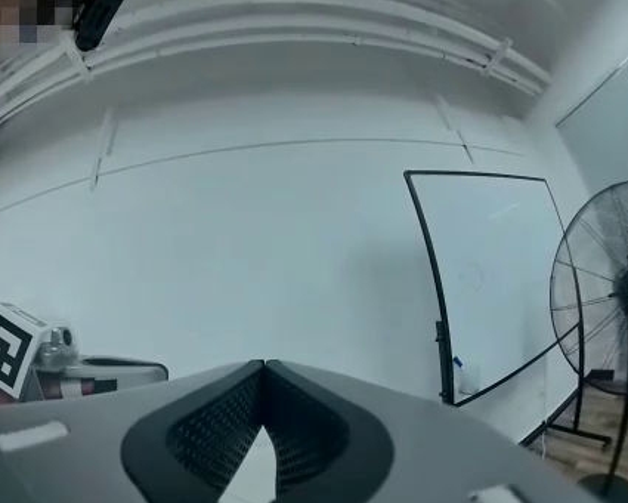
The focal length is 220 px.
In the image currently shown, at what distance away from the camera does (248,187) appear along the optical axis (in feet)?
3.485

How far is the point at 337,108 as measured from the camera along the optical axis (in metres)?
1.331

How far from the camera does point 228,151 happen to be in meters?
1.100

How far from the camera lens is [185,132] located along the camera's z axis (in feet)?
3.582

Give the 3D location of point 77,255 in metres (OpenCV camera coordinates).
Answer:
(-1.244, 0.017, 0.789)

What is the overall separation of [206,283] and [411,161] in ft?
4.363

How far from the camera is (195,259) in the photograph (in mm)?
920

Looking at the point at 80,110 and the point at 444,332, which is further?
the point at 80,110

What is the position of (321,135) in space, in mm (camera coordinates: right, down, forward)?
(60, -673, 1236)

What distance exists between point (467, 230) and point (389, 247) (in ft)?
1.201

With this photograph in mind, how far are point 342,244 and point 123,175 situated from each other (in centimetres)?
127.0

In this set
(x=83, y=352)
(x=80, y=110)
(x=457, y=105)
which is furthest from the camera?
(x=457, y=105)

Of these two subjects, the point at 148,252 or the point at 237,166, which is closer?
the point at 148,252

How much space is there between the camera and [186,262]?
35.77 inches

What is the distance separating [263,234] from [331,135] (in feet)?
2.405

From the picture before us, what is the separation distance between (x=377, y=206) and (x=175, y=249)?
1.029 m

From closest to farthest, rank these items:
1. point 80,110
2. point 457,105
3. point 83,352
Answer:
point 83,352, point 80,110, point 457,105

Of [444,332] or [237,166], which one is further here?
[237,166]

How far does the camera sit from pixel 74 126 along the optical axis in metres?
0.956

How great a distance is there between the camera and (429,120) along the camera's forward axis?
146.7 centimetres

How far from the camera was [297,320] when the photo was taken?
937mm

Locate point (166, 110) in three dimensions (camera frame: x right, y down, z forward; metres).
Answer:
(-0.923, -0.946, 1.117)

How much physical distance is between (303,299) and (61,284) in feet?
4.302
